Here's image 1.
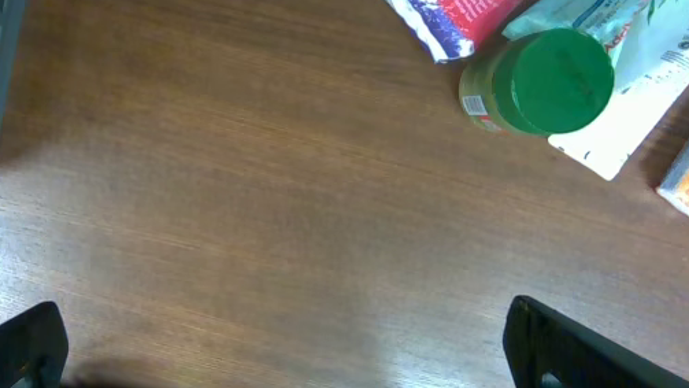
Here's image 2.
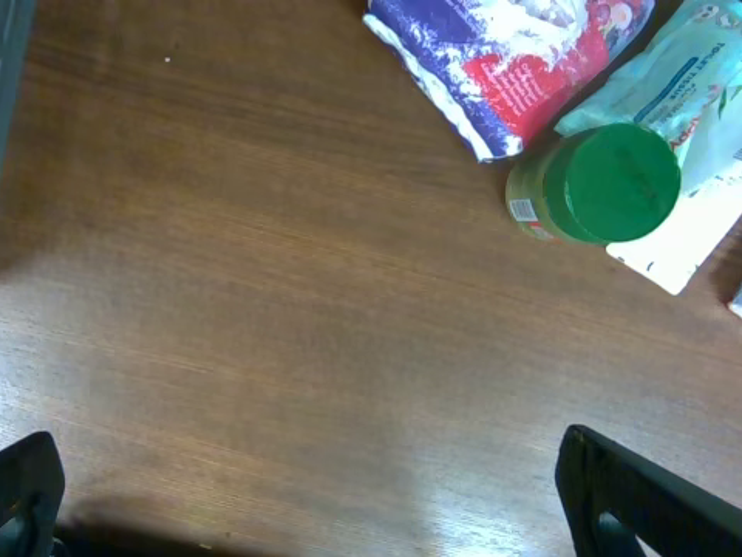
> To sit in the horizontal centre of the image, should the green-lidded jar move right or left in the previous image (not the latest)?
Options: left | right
left
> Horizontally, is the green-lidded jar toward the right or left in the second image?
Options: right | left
right
